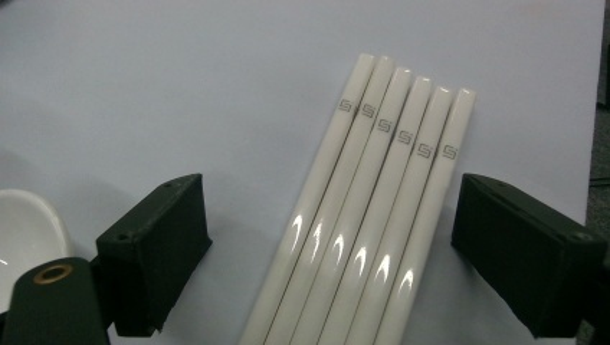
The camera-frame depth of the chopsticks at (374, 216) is 10 centimeters.
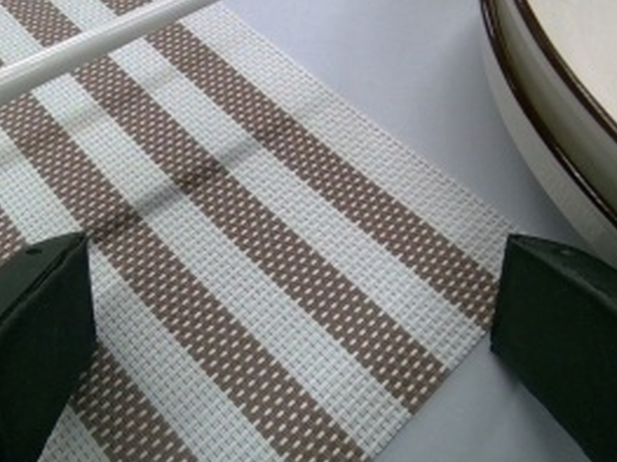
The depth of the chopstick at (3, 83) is 7 centimeters.
